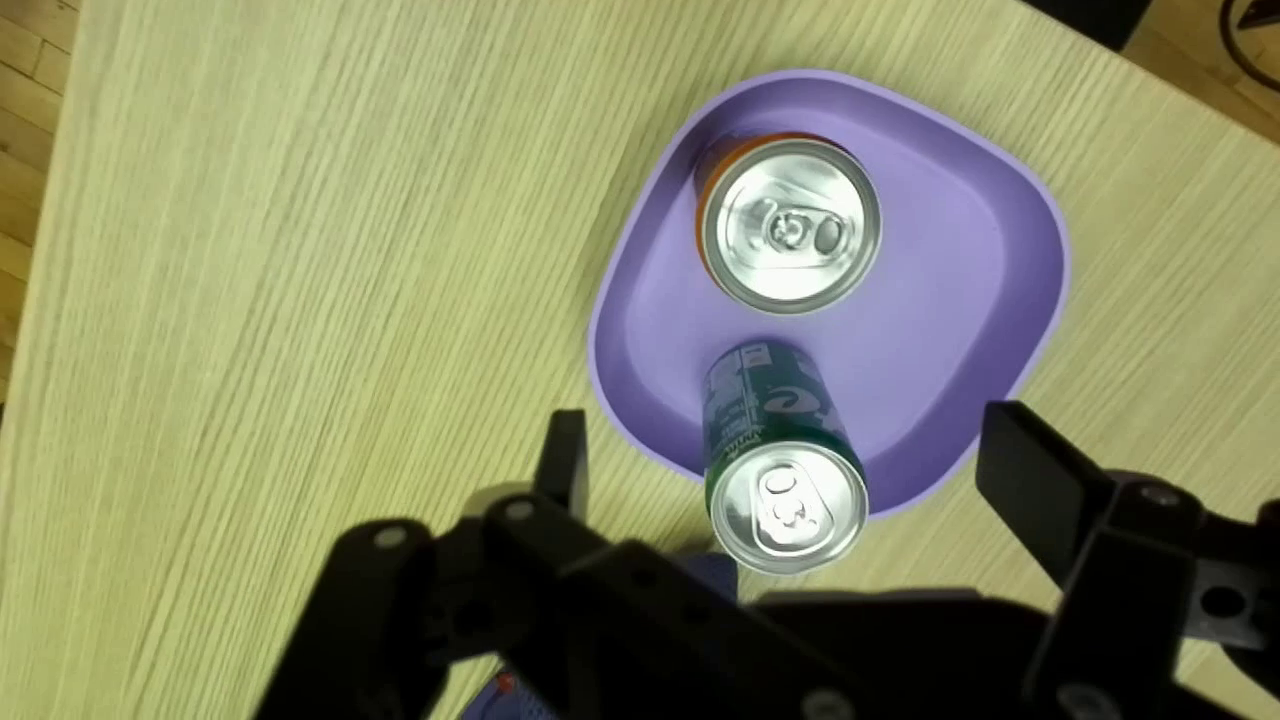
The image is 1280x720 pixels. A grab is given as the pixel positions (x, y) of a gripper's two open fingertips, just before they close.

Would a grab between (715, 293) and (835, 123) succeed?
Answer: Yes

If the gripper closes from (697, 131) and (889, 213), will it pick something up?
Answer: Yes

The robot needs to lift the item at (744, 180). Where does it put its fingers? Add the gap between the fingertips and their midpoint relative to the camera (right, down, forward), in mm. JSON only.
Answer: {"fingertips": [[691, 289], [862, 128]], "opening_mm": 77, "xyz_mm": [43, -47, 248]}

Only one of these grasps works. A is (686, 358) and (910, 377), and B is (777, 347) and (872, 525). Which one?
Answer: B

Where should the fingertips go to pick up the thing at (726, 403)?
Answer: [[680, 492], [877, 438]]

